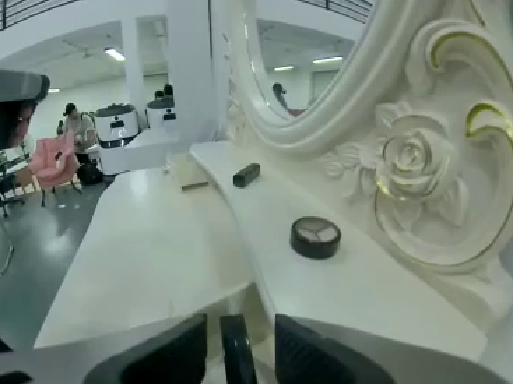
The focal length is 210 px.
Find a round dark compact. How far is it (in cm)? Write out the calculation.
Pixel: (315, 235)
Edge pixels: (291, 238), (340, 238)
Span in the image = 340 - 291 = 49 px
Physical span ≈ 4.7 cm
Distance = focal length * physical span / span in the image = 210 * 4.7 / 49 = 20.1 cm
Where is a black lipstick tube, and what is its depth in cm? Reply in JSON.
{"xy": [248, 175], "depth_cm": 34.1}
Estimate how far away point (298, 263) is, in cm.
18.6
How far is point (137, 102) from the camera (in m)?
2.774
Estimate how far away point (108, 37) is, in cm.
269.0
